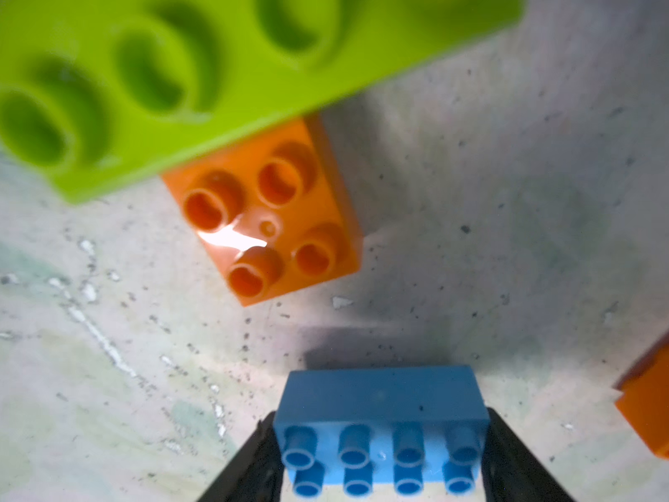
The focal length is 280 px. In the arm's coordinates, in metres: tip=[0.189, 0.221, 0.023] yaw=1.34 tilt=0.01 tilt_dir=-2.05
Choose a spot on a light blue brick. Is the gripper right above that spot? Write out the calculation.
Light blue brick: pixel (381, 391)
Spot straight below the gripper: (376, 420)
Error right in the picture ~ 0.002 m
Error up in the picture ~ 0.013 m
Picture right, in the arm's axes = (cos(yaw), sin(yaw)) = (cos(1.34), sin(1.34)) = (0.229, 0.973)
Picture up, in the arm's axes = (-sin(yaw), cos(yaw)) = (-0.973, 0.229)
Move = error right * picture right + error up * picture up = 0.002 * (0.229, 0.973) + 0.013 * (-0.973, 0.229) = (-0.012, 0.005) m
Target = tip + move = (0.189, 0.221) + (-0.012, 0.005) = (0.177, 0.226) m
Distance to move = sqrt((-0.012)**2 + 0.005**2) = 0.013 m
Lined up (within 0.02 m)? 0.013 < 0.02, so yes
